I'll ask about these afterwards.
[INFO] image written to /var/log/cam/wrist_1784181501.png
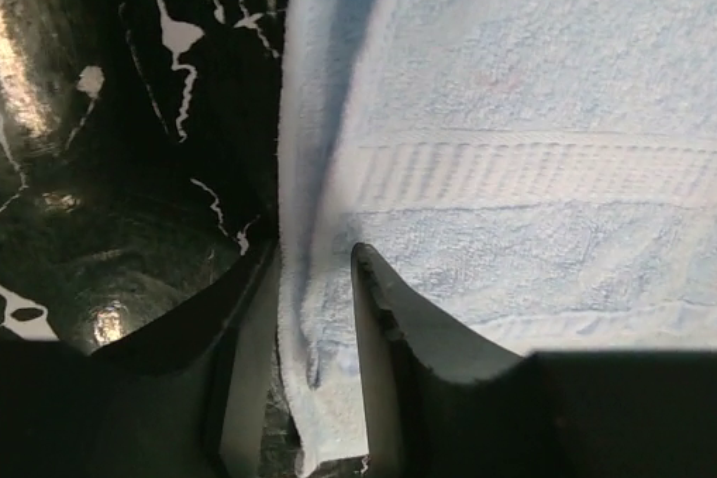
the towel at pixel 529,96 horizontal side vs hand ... Right.
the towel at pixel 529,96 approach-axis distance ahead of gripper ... 3 cm.
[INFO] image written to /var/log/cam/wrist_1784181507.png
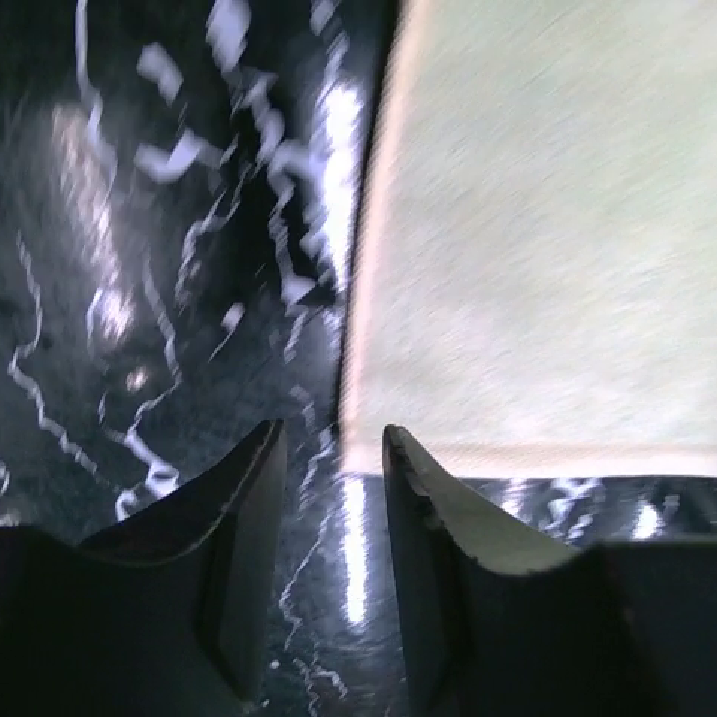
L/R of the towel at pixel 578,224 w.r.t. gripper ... Right.
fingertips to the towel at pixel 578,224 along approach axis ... 7 cm.
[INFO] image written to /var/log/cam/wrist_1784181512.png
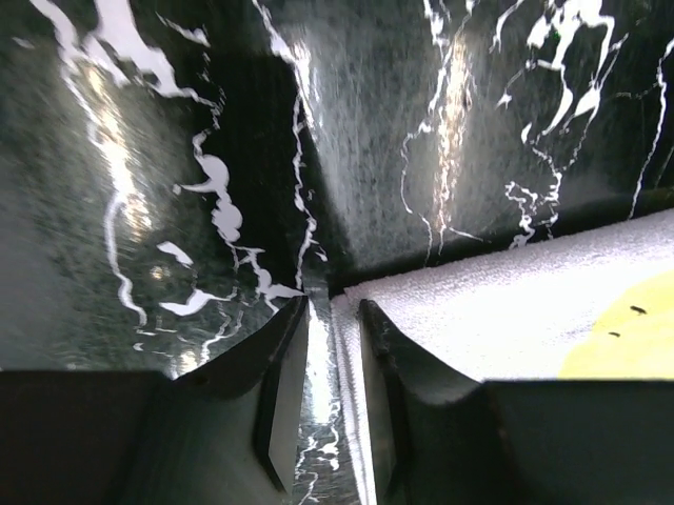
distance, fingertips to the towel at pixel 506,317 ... 8 cm.
